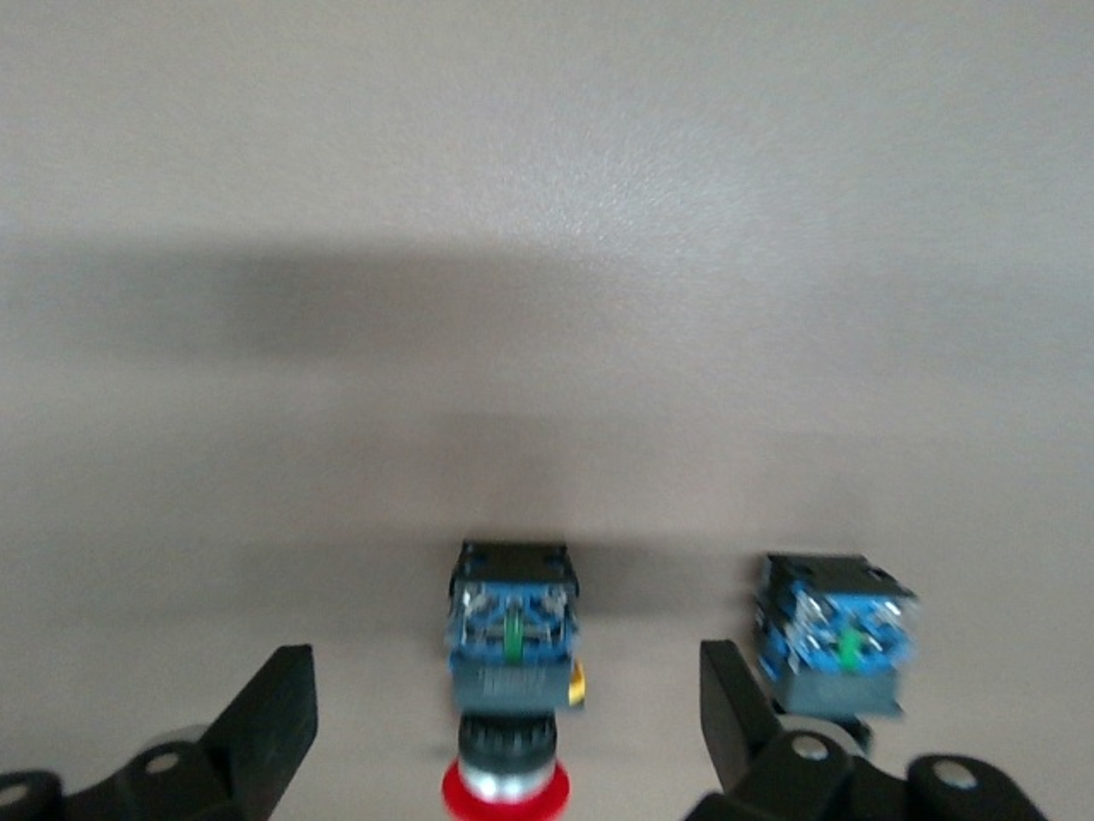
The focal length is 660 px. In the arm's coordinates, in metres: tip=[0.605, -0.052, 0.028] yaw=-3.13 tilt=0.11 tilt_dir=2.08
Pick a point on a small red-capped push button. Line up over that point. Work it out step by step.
Small red-capped push button: pixel (508, 685)
Where the gripper would land: (507, 630)
Error right in the picture ≈ 0.000 m
Error up in the picture ≈ -0.016 m
Picture right, in the arm's axes = (cos(yaw), sin(yaw)) = (cos(-3.13), sin(-3.13)) = (-1.000, -0.012)
Picture up, in the arm's axes = (-sin(yaw), cos(yaw)) = (0.012, -1.000)
Move = error right * picture right + error up * picture up = 0.000 * (-1.000, -0.012) + (-0.016) * (0.012, -1.000) = (0.000, 0.016) m
Goal = tip + move = (0.605, -0.052) + (0.000, 0.016) = (0.605, -0.036) m
Length of the move = sqrt(0.000^2 + 0.016^2) = 0.016 m
Lined up to begin with (within 0.02 m)? 0.016 < 0.02, so yes
